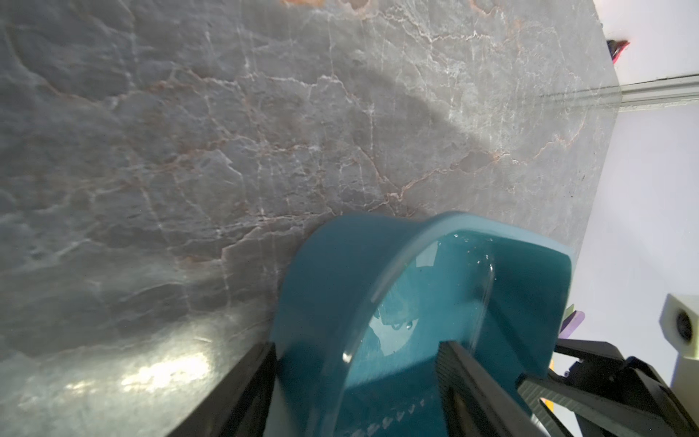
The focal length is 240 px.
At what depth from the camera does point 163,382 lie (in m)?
0.098

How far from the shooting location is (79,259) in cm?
7.8

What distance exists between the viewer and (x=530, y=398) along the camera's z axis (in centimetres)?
17.1

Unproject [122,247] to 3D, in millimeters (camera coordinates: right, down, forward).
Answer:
(-78, 10, 83)

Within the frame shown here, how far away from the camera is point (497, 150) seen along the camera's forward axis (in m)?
0.221

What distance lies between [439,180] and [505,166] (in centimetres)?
10.2

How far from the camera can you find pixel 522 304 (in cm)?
21.3

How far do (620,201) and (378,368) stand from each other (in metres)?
0.629

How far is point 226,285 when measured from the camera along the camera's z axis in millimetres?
105

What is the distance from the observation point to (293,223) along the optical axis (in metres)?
0.118

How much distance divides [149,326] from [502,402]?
11.9cm

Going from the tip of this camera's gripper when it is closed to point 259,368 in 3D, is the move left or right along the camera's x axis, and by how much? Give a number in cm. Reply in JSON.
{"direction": "left", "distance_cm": 2.9}

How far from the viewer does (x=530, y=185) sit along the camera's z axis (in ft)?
0.930

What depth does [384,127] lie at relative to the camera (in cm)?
14.0

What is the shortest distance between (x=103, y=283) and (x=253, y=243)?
1.92 inches

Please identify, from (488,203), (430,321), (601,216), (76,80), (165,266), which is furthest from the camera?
(601,216)

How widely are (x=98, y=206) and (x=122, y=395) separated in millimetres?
67

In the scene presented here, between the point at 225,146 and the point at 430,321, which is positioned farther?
the point at 430,321

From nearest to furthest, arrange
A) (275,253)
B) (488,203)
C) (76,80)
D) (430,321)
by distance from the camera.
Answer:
1. (76,80)
2. (275,253)
3. (430,321)
4. (488,203)

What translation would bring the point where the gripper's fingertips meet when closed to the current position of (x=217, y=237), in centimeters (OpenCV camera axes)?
(-5.4, -4.2, 0.4)

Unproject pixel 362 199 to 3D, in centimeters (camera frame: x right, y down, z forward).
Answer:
(0.6, -0.9, 13.9)

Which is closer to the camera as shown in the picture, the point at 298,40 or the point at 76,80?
the point at 76,80

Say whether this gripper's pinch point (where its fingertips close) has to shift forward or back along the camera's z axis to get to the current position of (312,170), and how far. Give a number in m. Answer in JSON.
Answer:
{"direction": "forward", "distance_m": 0.023}

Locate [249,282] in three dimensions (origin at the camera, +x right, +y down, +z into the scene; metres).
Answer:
(-0.046, 0.028, 0.111)

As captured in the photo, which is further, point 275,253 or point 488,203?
point 488,203

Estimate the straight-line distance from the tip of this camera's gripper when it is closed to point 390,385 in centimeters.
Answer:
10.8
